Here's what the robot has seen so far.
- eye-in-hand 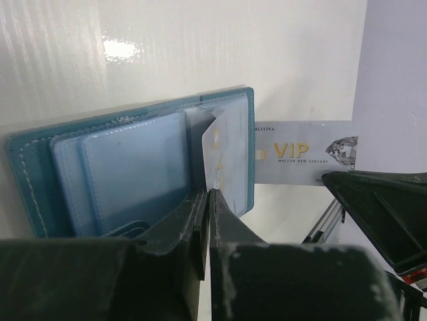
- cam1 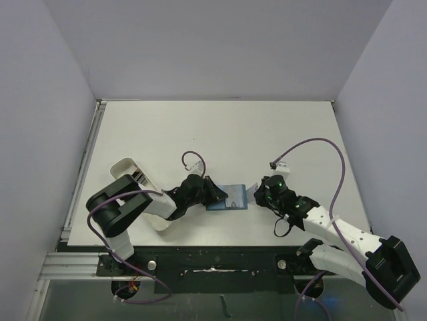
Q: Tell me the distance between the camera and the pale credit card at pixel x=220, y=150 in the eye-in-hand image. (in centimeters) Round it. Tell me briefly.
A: It's 17 cm away.
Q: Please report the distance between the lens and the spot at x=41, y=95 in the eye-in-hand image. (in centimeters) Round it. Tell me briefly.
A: Somewhere near 10 cm.
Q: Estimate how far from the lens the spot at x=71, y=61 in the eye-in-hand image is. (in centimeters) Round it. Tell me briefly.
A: Roughly 10 cm from the viewpoint.
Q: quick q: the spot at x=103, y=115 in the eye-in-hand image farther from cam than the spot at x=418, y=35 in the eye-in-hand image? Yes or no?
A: no
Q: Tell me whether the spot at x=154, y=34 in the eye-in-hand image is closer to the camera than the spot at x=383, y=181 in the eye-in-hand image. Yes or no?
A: yes
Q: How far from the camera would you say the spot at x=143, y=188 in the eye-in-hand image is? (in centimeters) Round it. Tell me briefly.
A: Approximately 13 cm.
